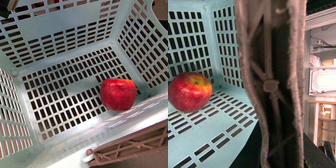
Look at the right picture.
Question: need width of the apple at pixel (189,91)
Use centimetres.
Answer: Approximately 7.2 centimetres.

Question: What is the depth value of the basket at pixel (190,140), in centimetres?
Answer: The camera is 23.4 centimetres from the basket at pixel (190,140).

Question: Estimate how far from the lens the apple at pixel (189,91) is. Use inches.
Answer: Around 9.5 inches.

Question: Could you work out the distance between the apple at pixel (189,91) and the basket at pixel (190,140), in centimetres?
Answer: Approximately 8.2 centimetres.

